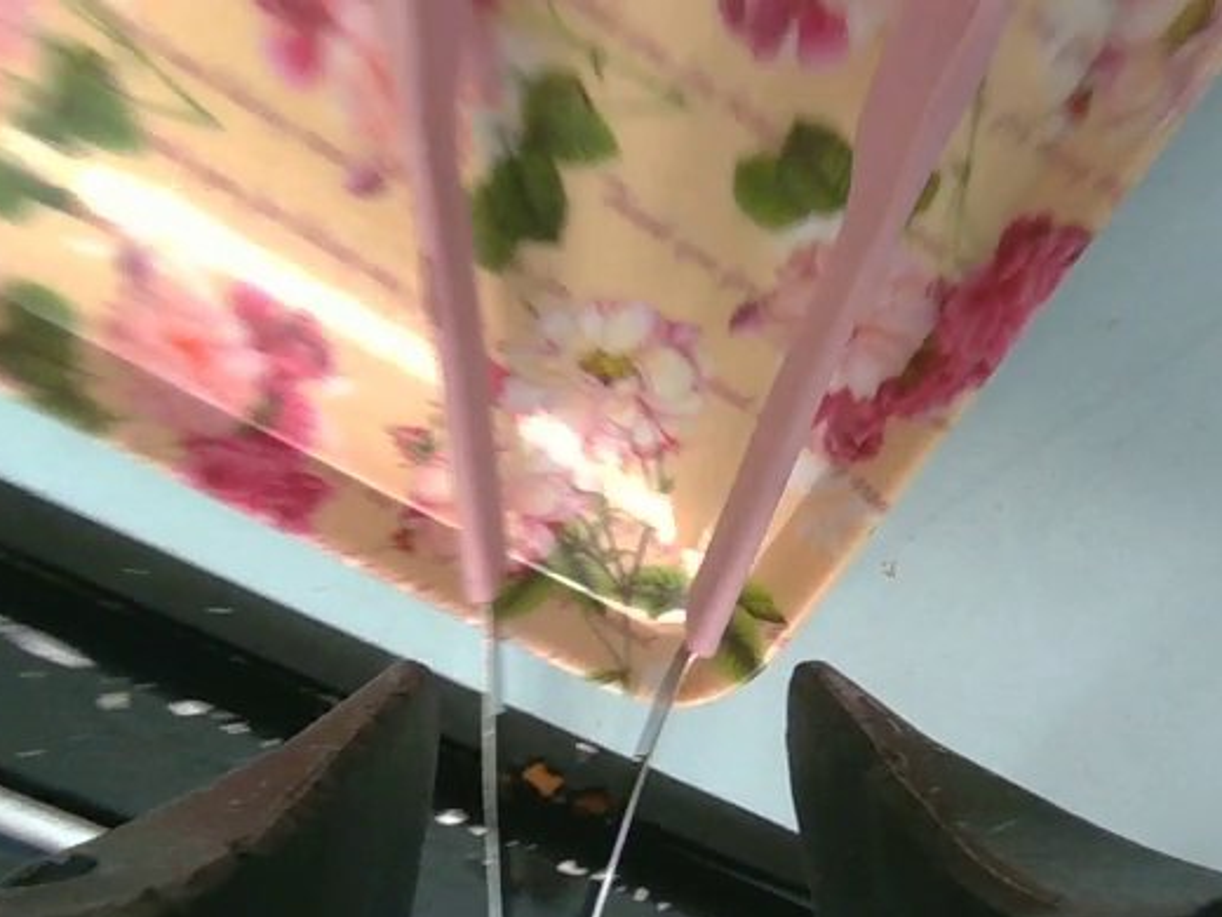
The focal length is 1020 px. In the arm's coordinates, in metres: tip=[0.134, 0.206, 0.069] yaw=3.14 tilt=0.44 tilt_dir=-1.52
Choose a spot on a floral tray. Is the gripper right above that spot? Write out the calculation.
Floral tray: pixel (74, 186)
Going straight down, the gripper lands at: (618, 511)
Gap right in the image: about -0.099 m
Gap up in the image: about 0.066 m
Image right, in the arm's axes = (cos(yaw), sin(yaw)) = (cos(3.14), sin(3.14)) = (-1.000, 0.002)
Image up, in the arm's axes = (-sin(yaw), cos(yaw)) = (-0.002, -1.000)
Move = gap right * image right + gap up * image up = -0.099 * (-1.000, 0.002) + 0.066 * (-0.002, -1.000) = (0.099, -0.066) m
New position = tip + move = (0.134, 0.206) + (0.099, -0.066) = (0.233, 0.140) m
Length of the move = sqrt(0.099^2 + (-0.066)^2) = 0.119 m
Lined up (within 0.02 m)? 0.119 >= 0.02, so no
